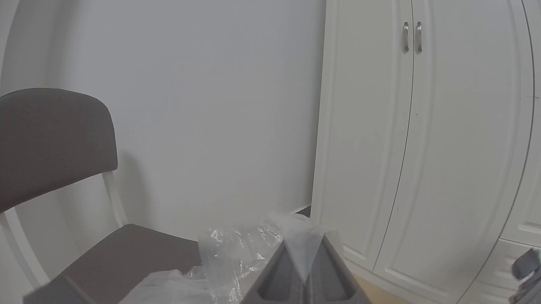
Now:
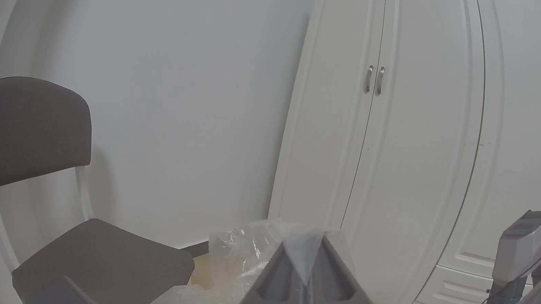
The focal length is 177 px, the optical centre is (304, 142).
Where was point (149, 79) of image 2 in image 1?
[170, 73]
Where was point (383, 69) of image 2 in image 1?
[420, 25]
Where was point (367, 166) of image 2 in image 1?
[418, 133]
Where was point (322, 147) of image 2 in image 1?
[365, 118]
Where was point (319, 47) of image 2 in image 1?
[343, 14]
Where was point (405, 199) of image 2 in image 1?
[464, 166]
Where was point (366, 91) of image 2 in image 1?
[405, 50]
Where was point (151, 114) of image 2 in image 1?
[178, 109]
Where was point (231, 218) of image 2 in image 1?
[273, 207]
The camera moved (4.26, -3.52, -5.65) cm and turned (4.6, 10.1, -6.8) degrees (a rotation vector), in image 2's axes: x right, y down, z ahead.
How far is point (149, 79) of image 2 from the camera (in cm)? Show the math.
Match in image 1: (170, 73)
Lens distortion: too large to triangulate
Estimated depth ≈ 49.7 cm
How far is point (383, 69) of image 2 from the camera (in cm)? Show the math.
Match in image 1: (420, 25)
Lens distortion: too large to triangulate
Estimated depth ≈ 61.1 cm
